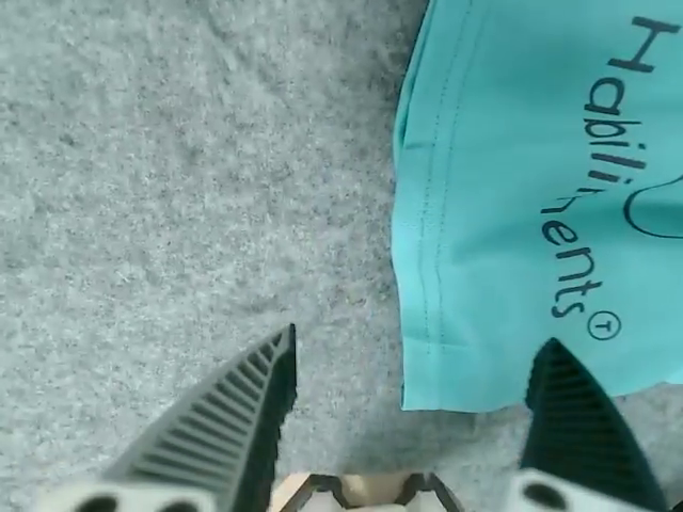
Q: At what distance from the camera does the point at x=554, y=29 appear?
A: I'd estimate 139 mm.
Q: Tell me the distance from the camera to the point at x=622, y=323.
A: Roughly 186 mm.
Q: Depth of the point at x=391, y=482 minus depth of the point at x=282, y=289?
A: Just about 43 mm.
Q: Guess how far the point at x=497, y=82 is from the lens.
A: 145 mm or so.
Q: Guess how far the point at x=116, y=237 is from the lens.
A: 173 mm.
Q: how far away is the point at x=414, y=335 from the camera in this shot
A: The camera is 191 mm from the point at x=414, y=335.
Q: How far is the point at x=554, y=29 to the point at x=622, y=323?
A: Somewhere around 112 mm.
